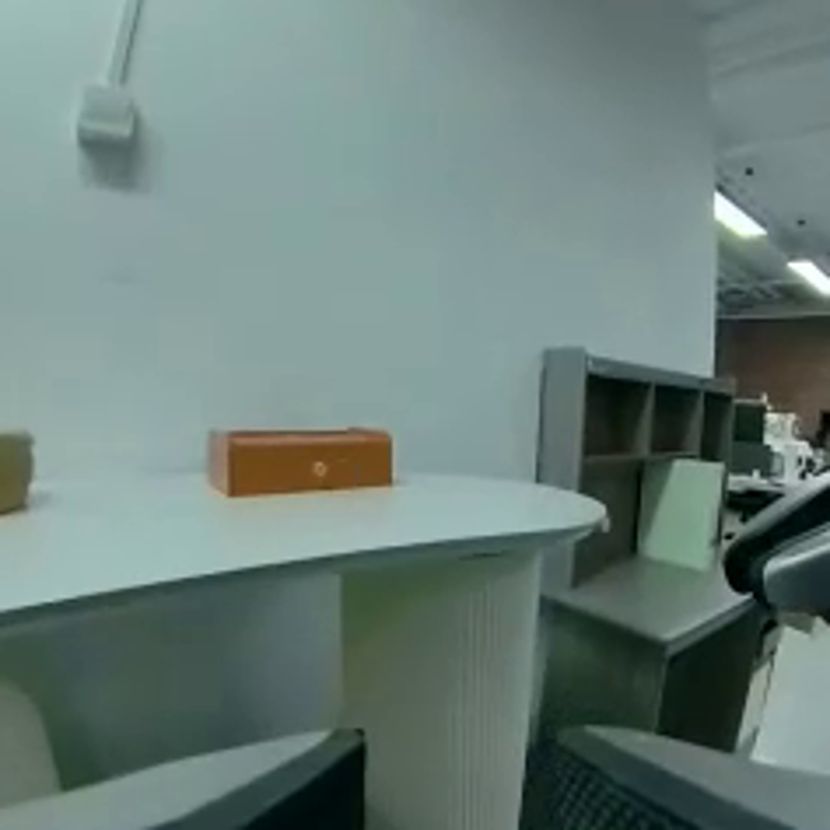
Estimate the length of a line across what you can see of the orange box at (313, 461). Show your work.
Actual size ≈ 25.6 cm
Edge pixels: (211, 464), (390, 460)
Size in pixels = √((390 - 211)² + (464 - 460)²) = 179 px
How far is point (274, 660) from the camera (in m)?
0.996
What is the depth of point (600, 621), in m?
1.192
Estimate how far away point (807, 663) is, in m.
2.257
